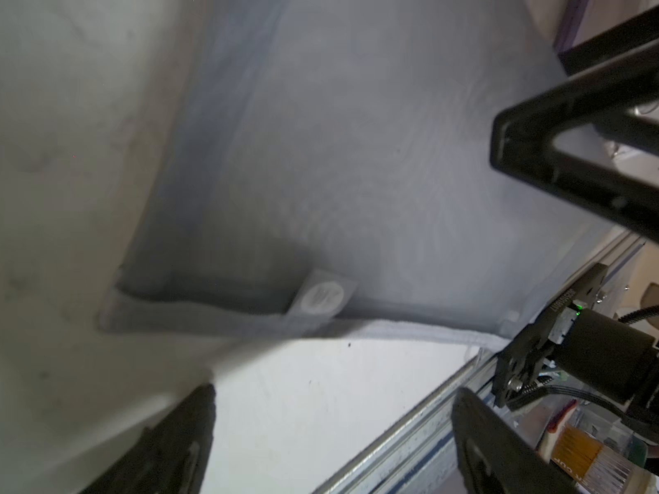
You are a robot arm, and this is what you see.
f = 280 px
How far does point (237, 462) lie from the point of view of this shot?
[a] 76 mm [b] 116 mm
b
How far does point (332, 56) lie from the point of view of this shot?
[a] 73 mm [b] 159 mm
a
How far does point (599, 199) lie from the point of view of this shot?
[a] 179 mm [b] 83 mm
b
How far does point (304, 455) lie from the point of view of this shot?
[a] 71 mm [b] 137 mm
b
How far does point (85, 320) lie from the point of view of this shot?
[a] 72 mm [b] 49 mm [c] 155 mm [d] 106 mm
a
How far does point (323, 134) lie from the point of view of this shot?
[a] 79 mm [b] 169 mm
a
